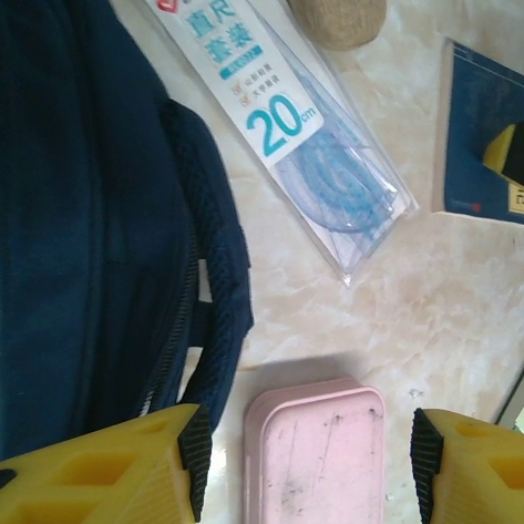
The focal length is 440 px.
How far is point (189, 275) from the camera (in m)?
0.151
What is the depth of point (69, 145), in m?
0.151
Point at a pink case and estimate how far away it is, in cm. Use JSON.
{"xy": [316, 455], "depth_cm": 25.2}
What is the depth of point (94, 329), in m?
0.165
